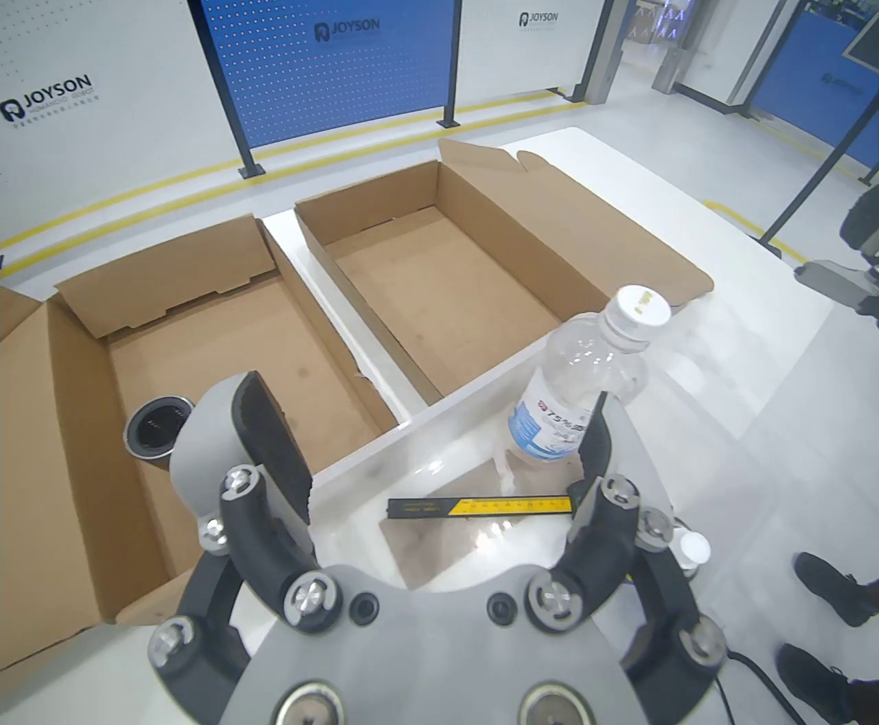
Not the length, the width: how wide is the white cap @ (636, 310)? That'd be about 2.8 cm.
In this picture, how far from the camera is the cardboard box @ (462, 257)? Close to 44.6 cm.
